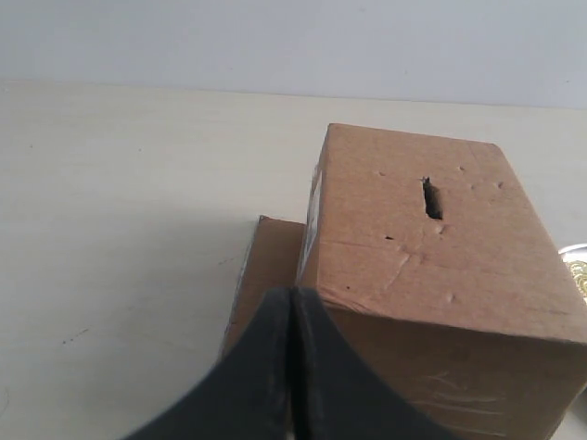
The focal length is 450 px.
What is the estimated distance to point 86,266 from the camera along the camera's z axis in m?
0.360

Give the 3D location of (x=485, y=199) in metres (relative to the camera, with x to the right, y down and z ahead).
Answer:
(0.121, -0.013, 0.291)

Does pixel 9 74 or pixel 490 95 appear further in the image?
pixel 490 95

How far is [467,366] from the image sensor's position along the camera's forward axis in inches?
8.68

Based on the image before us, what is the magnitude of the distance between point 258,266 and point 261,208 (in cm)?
8.1

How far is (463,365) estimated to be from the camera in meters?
0.220

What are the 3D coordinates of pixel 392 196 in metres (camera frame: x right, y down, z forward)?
(0.062, -0.015, 0.285)

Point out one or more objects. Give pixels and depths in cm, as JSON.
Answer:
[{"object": "box", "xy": [431, 267], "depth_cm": 23.7}]

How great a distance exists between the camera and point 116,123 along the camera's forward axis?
0.544m

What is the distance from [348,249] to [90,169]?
1.087 ft

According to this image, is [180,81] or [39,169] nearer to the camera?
[39,169]

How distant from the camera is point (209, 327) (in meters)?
0.325

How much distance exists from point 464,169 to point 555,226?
204mm

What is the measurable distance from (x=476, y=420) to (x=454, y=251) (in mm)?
86

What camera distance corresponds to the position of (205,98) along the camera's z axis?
2.041 ft

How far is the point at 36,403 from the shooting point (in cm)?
27.2

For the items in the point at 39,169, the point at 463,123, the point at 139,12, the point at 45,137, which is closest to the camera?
the point at 39,169

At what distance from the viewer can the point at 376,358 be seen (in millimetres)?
224
